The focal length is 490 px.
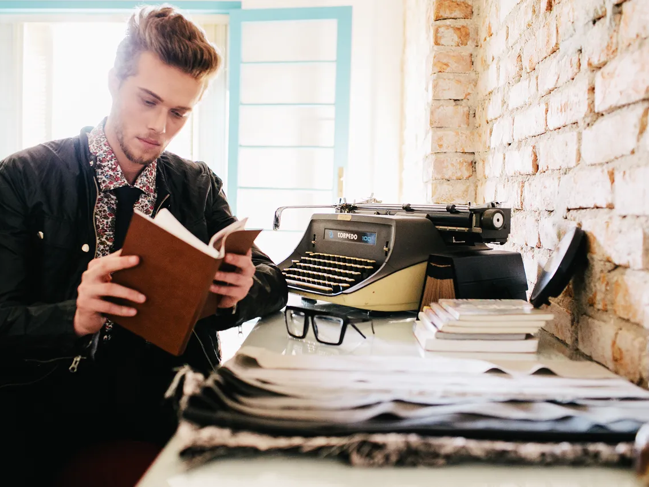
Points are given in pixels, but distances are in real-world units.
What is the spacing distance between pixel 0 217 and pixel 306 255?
0.85 meters

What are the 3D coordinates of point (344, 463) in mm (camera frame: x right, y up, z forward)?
(22, -239, 529)

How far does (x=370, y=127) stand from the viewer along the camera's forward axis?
3677 millimetres

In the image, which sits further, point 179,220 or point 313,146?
point 313,146

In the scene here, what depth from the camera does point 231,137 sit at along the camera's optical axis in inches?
140

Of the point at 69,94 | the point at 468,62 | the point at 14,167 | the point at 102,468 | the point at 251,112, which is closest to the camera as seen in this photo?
the point at 102,468

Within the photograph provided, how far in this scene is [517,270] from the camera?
49.3 inches

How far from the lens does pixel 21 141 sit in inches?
169

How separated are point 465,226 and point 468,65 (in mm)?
942

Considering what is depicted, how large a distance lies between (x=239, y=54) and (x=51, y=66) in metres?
2.08

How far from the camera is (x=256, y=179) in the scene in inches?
151

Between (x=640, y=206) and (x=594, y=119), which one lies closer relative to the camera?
(x=640, y=206)

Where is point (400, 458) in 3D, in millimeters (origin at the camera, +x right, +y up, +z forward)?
(82, -231, 526)

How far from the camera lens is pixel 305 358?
77 centimetres

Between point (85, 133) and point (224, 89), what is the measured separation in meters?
2.85

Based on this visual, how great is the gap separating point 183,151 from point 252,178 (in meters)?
0.79

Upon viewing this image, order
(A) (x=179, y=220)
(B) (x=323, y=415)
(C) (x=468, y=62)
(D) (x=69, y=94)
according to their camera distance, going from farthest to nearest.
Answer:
(D) (x=69, y=94) → (C) (x=468, y=62) → (A) (x=179, y=220) → (B) (x=323, y=415)

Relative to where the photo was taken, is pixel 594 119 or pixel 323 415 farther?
pixel 594 119

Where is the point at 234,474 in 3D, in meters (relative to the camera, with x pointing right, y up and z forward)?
(-0.09, -0.24, 0.50)

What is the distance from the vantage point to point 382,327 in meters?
1.21

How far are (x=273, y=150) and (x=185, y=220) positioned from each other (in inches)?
94.5

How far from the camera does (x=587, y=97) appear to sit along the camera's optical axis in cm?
100

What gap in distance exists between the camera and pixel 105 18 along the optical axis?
4.03 metres
